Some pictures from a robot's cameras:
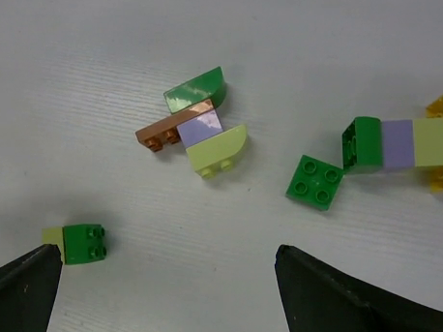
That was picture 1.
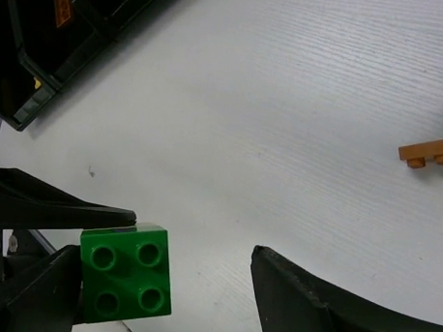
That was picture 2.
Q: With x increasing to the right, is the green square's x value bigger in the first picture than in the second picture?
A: yes
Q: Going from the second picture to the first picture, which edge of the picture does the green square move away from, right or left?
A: left
